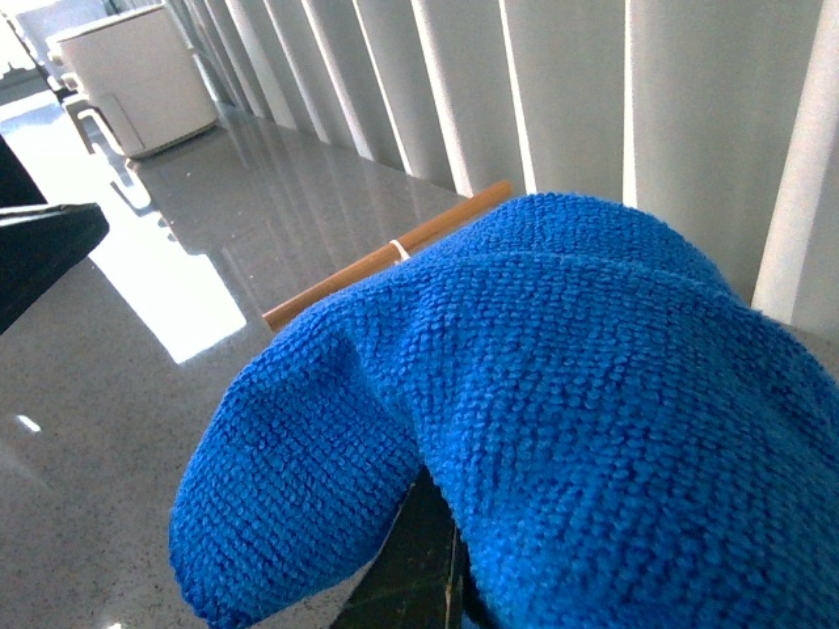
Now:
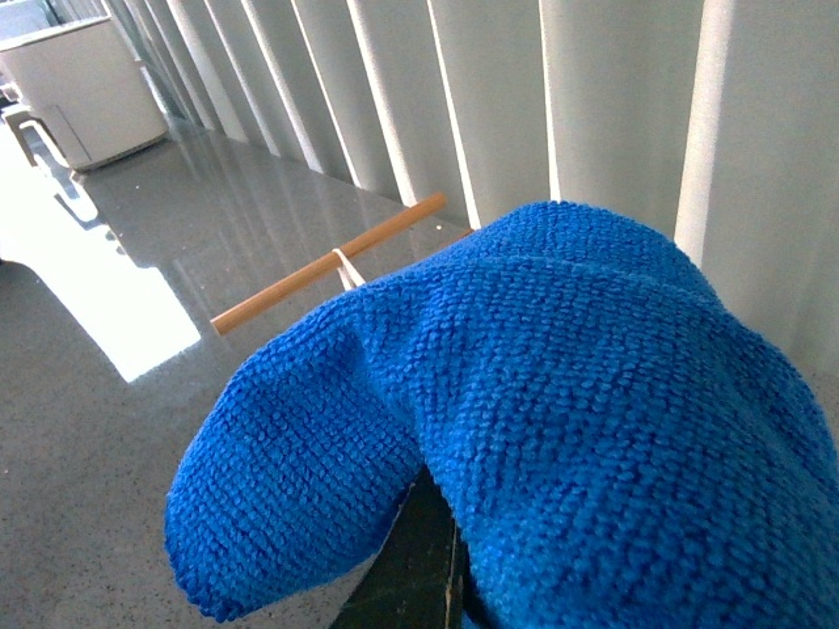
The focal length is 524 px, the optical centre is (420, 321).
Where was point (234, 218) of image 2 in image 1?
[283, 206]
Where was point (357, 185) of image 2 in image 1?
[408, 173]
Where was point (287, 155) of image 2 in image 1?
[337, 142]
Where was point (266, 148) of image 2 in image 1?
[316, 135]
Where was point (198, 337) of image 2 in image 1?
[247, 328]
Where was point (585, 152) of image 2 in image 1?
[666, 137]
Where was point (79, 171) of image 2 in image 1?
[133, 158]
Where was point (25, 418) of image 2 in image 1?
[79, 406]
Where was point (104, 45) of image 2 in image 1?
[158, 33]
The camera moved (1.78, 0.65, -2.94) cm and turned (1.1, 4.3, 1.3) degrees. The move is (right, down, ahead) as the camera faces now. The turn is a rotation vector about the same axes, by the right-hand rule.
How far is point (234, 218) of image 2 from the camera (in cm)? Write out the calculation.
In image 1: (283, 206)
Lens distortion: small
Without the rotation = (283, 206) rotated by (-1.1, -4.3, -1.3) degrees = (238, 218)
Shift in x = 238 − 234 = 4 px, too small to triangulate
Estimated depth ≈ 86.0 cm
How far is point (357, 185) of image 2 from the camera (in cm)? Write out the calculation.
In image 1: (408, 173)
Lens distortion: small
Without the rotation = (408, 173) rotated by (-1.1, -4.3, -1.3) degrees = (365, 184)
Shift in x = 365 − 357 = 8 px, too small to triangulate
Estimated depth ≈ 83.1 cm
